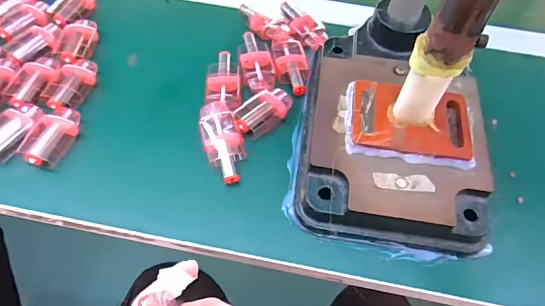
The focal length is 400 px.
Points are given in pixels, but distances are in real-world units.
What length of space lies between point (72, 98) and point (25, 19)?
133 mm

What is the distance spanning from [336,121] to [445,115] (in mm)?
94

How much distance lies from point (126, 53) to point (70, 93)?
7.9 cm

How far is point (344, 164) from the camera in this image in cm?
32.8

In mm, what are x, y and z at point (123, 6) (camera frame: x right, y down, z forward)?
(-176, -172, 471)

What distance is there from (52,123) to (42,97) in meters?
0.04

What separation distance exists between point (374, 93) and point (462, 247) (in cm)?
14.7

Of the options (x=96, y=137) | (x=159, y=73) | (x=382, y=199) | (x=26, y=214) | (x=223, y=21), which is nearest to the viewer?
(x=382, y=199)

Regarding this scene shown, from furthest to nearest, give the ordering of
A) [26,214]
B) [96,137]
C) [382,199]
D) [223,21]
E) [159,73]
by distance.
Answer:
[223,21] > [159,73] > [96,137] > [26,214] > [382,199]

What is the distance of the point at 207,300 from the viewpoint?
0.847 ft

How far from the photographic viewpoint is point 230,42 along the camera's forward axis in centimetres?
48.3

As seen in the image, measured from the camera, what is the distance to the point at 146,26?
1.534ft

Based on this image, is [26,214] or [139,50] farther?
[139,50]

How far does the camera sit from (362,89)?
1.172ft

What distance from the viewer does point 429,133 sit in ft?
1.10

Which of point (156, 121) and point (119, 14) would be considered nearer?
point (156, 121)

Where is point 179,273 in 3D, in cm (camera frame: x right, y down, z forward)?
(-6.3, 8.1, 27.0)

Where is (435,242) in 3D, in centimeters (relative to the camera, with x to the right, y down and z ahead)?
(13.0, 7.2, 32.0)

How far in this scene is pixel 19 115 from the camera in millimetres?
371

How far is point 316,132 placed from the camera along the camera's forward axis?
0.35 m

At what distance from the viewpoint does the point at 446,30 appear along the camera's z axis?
0.845 feet

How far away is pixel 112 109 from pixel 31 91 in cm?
7.5

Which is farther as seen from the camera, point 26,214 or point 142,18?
point 142,18
